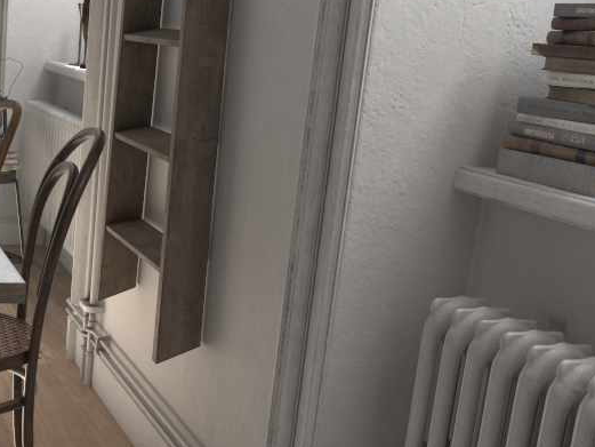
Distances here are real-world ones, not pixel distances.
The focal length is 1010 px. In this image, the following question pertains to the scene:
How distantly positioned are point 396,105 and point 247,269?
21.9 inches

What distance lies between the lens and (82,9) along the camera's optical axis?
4.80m

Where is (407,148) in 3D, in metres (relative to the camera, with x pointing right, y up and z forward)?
(0.19, 0.13, 1.79)

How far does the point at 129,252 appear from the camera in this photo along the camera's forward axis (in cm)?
281

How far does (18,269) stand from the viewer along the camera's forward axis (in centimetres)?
466

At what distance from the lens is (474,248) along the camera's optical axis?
189cm

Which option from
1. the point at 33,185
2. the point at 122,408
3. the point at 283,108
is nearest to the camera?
the point at 283,108

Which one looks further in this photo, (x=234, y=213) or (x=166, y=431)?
(x=166, y=431)

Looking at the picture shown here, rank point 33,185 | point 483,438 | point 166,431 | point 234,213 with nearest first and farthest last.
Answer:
point 483,438 < point 234,213 < point 166,431 < point 33,185

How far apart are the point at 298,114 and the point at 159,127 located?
33.6 inches

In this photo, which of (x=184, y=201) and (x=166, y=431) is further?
(x=166, y=431)

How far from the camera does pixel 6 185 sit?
510cm

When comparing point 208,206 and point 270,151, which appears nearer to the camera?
point 270,151

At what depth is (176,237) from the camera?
2292 mm

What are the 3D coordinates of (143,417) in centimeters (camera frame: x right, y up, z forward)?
(-42, -53, 272)

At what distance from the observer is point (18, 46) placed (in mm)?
5000

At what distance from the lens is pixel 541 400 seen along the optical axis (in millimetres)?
1492

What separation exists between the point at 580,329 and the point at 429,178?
0.37m

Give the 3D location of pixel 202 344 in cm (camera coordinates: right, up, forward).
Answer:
(-22, -29, 238)

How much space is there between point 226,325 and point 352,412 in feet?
1.57

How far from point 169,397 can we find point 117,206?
0.56 m

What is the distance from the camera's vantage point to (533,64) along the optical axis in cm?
187

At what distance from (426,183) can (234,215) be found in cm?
54
